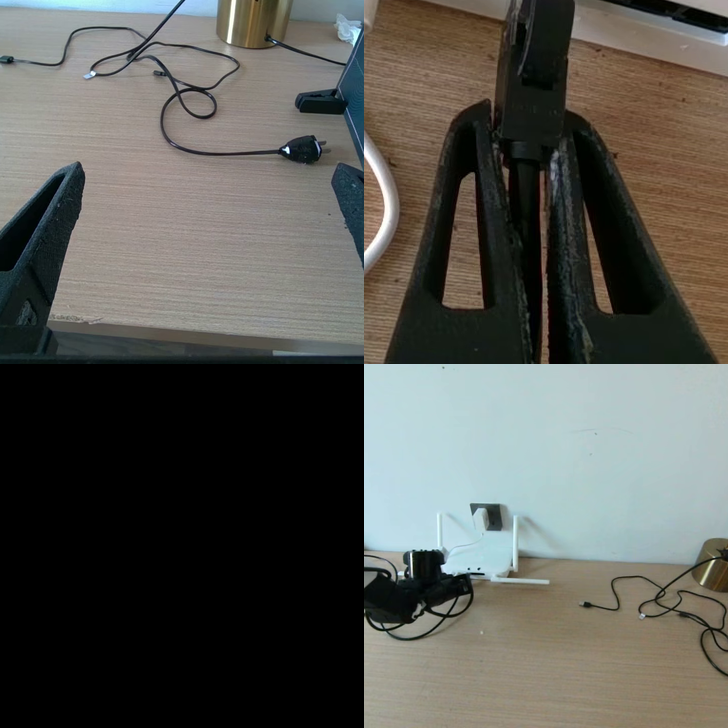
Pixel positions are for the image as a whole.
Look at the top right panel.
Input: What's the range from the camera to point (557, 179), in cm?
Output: 10.7 cm, roughly.
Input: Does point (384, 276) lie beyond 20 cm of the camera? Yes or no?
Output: No.
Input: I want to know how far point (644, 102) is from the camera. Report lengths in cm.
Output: I'd estimate 16.0 cm.
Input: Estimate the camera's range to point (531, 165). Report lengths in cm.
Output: About 11.0 cm from the camera.
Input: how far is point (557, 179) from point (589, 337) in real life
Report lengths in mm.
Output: About 33 mm apart.
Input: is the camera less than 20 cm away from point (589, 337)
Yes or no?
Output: Yes.
